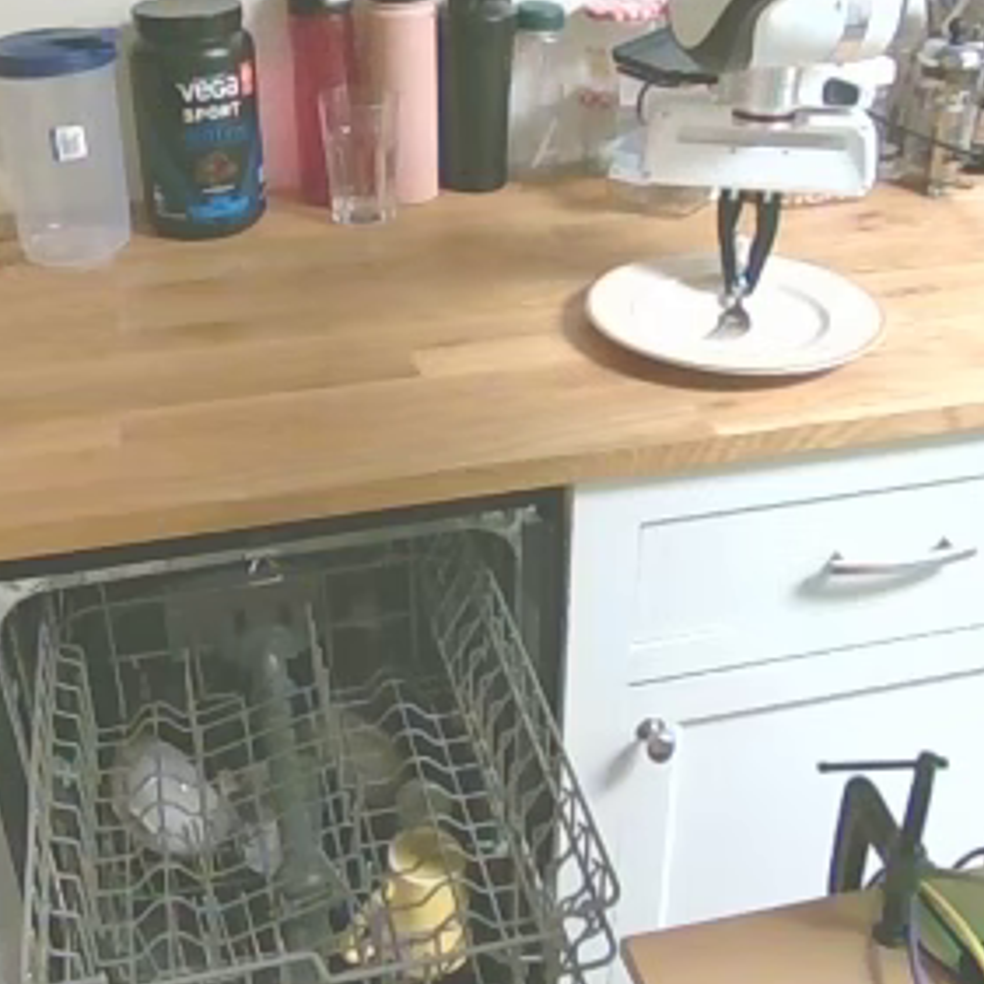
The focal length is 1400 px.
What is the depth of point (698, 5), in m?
1.014
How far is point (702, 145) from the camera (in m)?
1.195
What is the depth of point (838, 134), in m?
1.174
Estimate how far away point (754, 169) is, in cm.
119.6
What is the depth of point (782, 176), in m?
1.195
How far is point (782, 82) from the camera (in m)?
1.135
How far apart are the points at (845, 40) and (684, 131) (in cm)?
18.6
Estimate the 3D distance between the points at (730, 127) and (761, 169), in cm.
4.6
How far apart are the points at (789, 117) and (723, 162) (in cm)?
6.6
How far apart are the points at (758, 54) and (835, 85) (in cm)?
14.7
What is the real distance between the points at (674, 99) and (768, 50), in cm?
16.8
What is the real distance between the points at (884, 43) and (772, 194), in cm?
19.2
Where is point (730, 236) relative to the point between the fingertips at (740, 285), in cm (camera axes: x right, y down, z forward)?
-1.7, -4.1, -3.0
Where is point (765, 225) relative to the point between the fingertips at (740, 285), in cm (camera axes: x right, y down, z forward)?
1.1, -4.9, -3.9
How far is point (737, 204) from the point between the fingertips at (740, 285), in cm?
8.1
